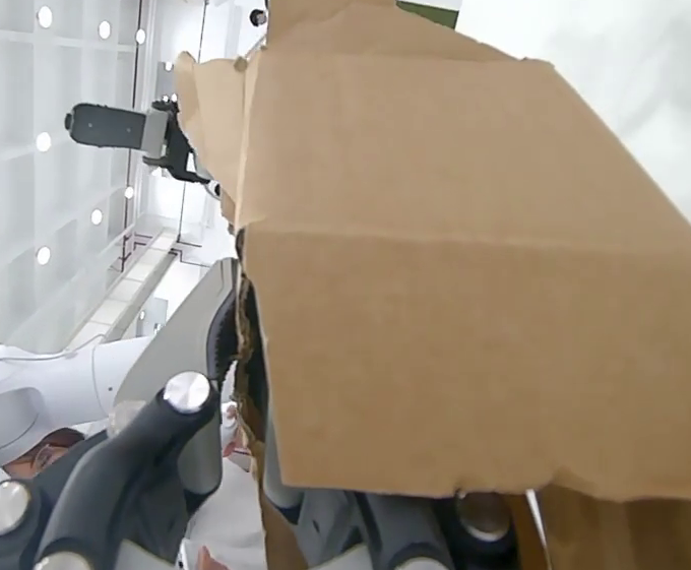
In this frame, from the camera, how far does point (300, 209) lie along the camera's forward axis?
0.257 ft

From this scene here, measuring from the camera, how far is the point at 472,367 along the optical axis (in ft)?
0.241

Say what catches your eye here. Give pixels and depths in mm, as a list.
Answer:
- carton (462, 249): 77 mm

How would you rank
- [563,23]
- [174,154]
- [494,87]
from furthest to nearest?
[563,23] → [174,154] → [494,87]

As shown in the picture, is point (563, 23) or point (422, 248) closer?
point (422, 248)

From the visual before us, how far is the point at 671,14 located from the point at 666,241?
27.9 cm

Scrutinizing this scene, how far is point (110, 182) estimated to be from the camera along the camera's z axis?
238.43 inches

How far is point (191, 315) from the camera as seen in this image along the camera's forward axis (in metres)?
0.103

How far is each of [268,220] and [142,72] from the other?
7.477 meters

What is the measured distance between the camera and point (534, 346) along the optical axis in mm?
75

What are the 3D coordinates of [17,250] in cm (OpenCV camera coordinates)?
(-348.1, -35.6, 462.8)

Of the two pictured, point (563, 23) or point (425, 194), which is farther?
point (563, 23)

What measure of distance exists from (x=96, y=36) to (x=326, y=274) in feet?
22.736

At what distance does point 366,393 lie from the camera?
71 mm

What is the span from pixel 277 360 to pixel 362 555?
28 millimetres

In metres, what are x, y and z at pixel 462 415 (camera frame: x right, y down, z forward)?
(0.016, 0.018, 0.072)

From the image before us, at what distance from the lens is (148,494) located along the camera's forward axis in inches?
2.88

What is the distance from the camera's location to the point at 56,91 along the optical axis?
189.31 inches
